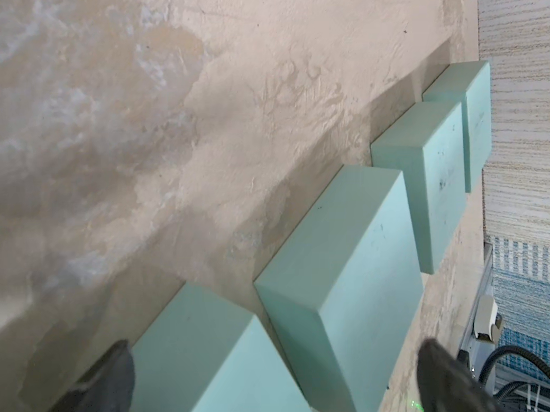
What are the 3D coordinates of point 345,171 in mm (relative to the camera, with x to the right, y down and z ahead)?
(39, -19, 198)

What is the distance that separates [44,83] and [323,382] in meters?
0.161

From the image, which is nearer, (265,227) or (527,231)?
(265,227)

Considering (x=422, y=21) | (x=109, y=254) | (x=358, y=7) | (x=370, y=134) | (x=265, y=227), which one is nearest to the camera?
(x=109, y=254)

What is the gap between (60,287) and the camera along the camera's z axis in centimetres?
9.8

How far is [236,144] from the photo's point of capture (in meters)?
0.137

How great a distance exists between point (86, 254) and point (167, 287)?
3.1cm

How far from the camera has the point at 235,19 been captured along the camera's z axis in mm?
126

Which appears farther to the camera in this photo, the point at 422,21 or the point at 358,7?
the point at 422,21

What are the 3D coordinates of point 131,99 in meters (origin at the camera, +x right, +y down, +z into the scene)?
(-0.042, -0.030, 0.103)

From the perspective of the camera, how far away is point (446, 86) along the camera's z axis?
0.935ft

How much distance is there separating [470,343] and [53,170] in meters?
0.586

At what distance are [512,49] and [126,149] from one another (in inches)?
20.99

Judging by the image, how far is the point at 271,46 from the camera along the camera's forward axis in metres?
0.143

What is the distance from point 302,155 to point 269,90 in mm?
37

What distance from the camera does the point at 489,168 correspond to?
552 millimetres

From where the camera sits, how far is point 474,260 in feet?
1.688

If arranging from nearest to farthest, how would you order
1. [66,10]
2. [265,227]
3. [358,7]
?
[66,10] → [265,227] → [358,7]

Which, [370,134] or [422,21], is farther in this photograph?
[422,21]

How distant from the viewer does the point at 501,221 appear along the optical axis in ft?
1.922

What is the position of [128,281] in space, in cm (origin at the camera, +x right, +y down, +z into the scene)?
(-4.5, 2.1, 11.3)

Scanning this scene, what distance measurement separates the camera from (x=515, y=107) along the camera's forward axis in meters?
0.486

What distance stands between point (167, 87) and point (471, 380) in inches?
4.31
